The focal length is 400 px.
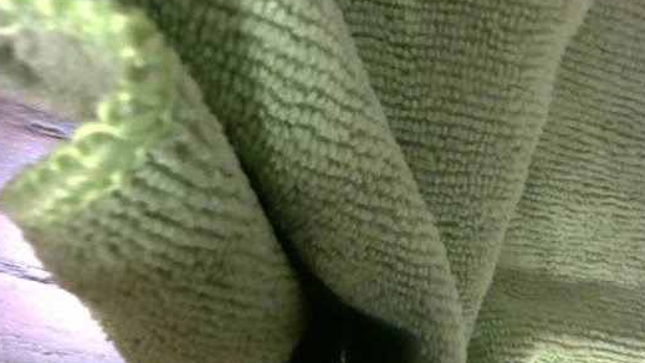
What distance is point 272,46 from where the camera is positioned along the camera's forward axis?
2.42 inches

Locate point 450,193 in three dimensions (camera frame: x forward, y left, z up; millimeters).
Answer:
(78, -25, -2)

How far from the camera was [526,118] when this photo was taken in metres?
0.077

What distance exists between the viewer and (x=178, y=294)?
0.066m

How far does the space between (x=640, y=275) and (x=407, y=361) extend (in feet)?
0.217

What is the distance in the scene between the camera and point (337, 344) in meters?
0.072

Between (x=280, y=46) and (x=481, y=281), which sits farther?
(x=481, y=281)

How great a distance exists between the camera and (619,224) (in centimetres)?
9.2

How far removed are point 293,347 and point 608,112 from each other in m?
0.083

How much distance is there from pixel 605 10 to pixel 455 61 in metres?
0.035

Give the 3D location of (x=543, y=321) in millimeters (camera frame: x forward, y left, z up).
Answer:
(93, -53, -33)

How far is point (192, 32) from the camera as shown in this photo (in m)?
0.063

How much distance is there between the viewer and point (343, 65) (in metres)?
0.065

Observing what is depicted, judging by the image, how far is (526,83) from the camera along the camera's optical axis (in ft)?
0.244

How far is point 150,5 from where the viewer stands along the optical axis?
0.062 meters

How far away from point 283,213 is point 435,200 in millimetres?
30

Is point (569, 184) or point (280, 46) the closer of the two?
point (280, 46)

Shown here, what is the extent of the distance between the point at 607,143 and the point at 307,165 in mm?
70

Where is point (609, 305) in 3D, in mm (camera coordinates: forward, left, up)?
(95, -71, -30)

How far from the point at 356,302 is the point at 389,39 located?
0.049 metres

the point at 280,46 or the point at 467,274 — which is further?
the point at 467,274
